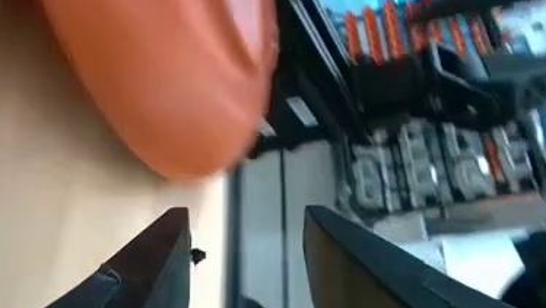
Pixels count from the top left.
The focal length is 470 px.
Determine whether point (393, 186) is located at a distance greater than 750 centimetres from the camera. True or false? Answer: False
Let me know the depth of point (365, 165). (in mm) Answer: The depth is 3263 millimetres.
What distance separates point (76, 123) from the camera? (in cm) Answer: Somewhere near 15.3 centimetres.
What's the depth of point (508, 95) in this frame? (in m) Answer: About 0.448 metres from the camera.
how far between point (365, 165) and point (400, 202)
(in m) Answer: 0.318 metres or so.
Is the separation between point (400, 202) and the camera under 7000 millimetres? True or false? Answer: True
